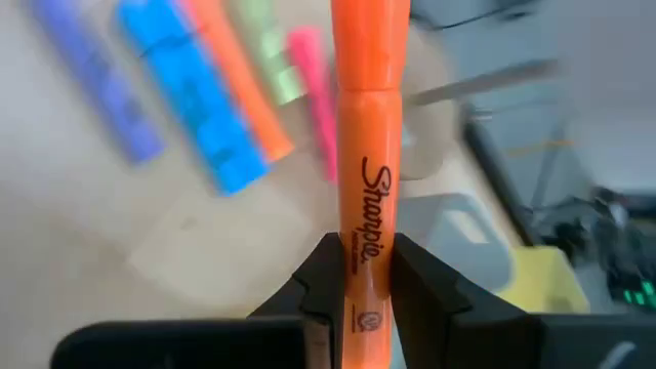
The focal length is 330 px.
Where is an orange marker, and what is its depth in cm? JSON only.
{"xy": [253, 107], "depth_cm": 22.8}
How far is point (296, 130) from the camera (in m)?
0.258
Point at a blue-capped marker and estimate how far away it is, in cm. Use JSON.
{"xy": [151, 18], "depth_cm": 18.5}
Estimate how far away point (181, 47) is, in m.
0.195
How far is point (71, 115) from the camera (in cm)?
16.9
